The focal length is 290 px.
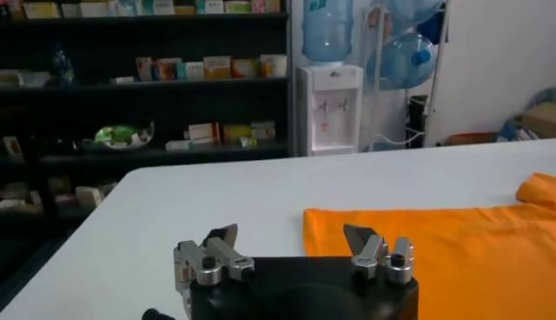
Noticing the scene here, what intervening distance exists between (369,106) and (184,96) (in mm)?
1166

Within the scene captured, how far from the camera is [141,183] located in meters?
0.512

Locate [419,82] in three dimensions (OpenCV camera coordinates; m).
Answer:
(0.727, -0.424, 1.470)

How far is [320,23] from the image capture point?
1398 millimetres

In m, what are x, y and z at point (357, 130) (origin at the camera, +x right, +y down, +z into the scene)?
(0.432, -0.188, 1.563)

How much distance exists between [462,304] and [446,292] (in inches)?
0.63

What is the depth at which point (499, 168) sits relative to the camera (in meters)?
0.518

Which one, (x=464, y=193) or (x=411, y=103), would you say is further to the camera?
(x=411, y=103)

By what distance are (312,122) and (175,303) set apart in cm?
131.5

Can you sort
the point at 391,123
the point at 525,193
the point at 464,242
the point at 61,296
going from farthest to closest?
the point at 391,123, the point at 525,193, the point at 464,242, the point at 61,296

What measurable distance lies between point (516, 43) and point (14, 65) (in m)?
3.013

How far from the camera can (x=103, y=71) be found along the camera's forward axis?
5.382 ft

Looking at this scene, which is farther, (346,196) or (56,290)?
(346,196)

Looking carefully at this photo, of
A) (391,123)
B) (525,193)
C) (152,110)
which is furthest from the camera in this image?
(391,123)

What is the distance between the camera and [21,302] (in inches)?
11.12

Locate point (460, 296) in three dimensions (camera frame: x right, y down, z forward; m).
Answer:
(0.174, 0.125, 0.270)

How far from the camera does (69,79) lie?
1474mm

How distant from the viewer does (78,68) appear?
161.9 cm

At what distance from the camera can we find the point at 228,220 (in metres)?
0.401

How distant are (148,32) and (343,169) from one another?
5.040ft

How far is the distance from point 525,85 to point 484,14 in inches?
24.04

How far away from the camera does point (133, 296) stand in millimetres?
285

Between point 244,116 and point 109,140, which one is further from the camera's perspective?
point 244,116
